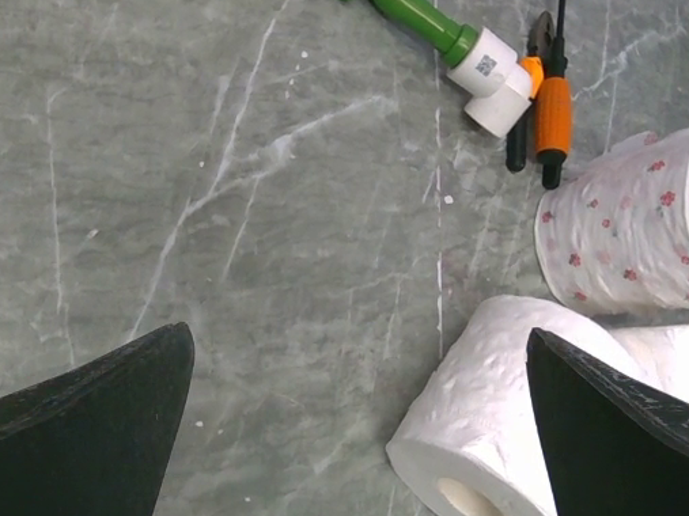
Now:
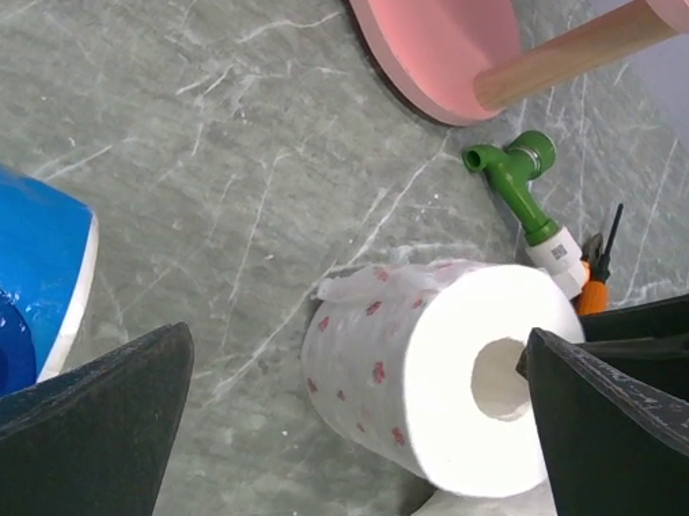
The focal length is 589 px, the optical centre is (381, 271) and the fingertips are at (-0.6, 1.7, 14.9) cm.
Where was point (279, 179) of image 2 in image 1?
[64, 129]
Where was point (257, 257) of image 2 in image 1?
[75, 241]
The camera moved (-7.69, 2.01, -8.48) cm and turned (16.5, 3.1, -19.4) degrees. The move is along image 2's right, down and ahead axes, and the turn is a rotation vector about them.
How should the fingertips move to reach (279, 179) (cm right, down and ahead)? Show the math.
Same point in image 1: (64, 129)
Lens distortion: small
Without the rotation = (64, 129) rotated by (-16.5, -3.1, 19.4) degrees = (76, 197)
Shift in x = 76 − 279 = -203 px
Pixels from centre = 76 − 381 = -305 px
Depth = (focal length × move right − pixels from centre × move ahead) ÷ shift = (589 × (-7.69) − (-305) × (-8.48)) ÷ (-203) = (-4529.41 − 2586.4) ÷ (-203) = -7115.81 ÷ (-203) = 35.1 cm
Right of the camera = (x − centre x) × depth ÷ focal length = (279 − 381) × 35.1 ÷ 589 = -6.1 cm
Down from the camera = (y − centre y) × depth ÷ focal length = (179 − 271) × 35.1 ÷ 589 = -5.5 cm
From the fingertips = (right, down, depth) − fingertips = (-6.1, -5.5, 35.1) − (-0.6, 1.7, 14.9) = (-5.5, -7.2, 20.2) cm
Would closing now pinch that exact spot? no
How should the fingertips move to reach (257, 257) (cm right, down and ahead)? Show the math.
Same point in image 1: (75, 241)
Lens distortion: small
Without the rotation = (75, 241) rotated by (-16.5, -3.1, 19.4) degrees = (33, 301)
Shift in x = 33 − 257 = -224 px
Pixels from centre = 33 − 381 = -348 px
Depth = (focal length × move right − pixels from centre × move ahead) ÷ shift = (589 × (-7.69) − (-348) × (-8.48)) ÷ (-224) = (-4529.41 − 2951.04) ÷ (-224) = -7480.45 ÷ (-224) = 33.4 cm
Right of the camera = (x − centre x) × depth ÷ focal length = (257 − 381) × 33.4 ÷ 589 = -7.0 cm
Down from the camera = (y − centre y) × depth ÷ focal length = (257 − 271) × 33.4 ÷ 589 = -0.8 cm
From the fingertips = (right, down, depth) − fingertips = (-7.0, -0.8, 33.4) − (-0.6, 1.7, 14.9) = (-6.4, -2.5, 18.5) cm
Would closing now pinch that exact spot? no
